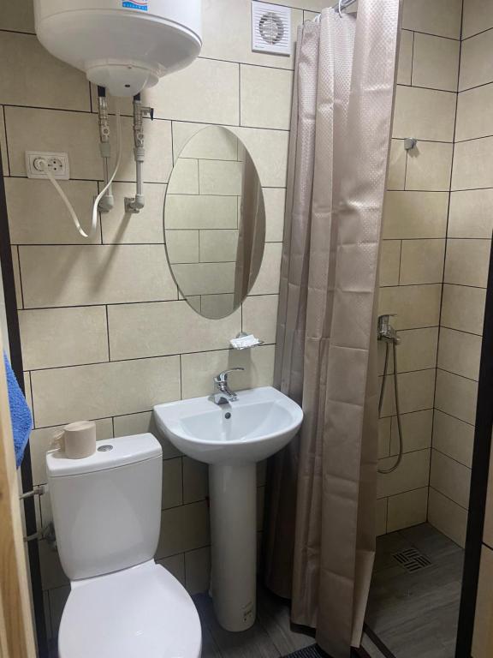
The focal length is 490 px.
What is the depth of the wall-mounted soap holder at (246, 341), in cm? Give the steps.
Edges: (230, 346), (262, 341)
Actual size ≈ 13.0 cm
Apparent size = sqrt((262 - 230)^2 + (346 - 341)^2) = 32 px
Depth = focal length * actual size / apparent size = 490 * 13.0 / 32 = 199.1 cm
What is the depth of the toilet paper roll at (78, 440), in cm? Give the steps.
Edges: (78, 421), (78, 459)
Actual size ≈ 12.1 cm
Apparent size = 459 - 421 = 38 px
Depth = focal length * actual size / apparent size = 490 * 12.1 / 38 = 156.0 cm
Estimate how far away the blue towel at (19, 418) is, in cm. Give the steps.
Edges: (5, 354), (18, 468)
Actual size ≈ 21.0 cm
Apparent size = sqrt((18 - 5)^2 + (468 - 354)^2) = 115 px
Depth = focal length * actual size / apparent size = 490 * 21.0 / 115 = 89.5 cm
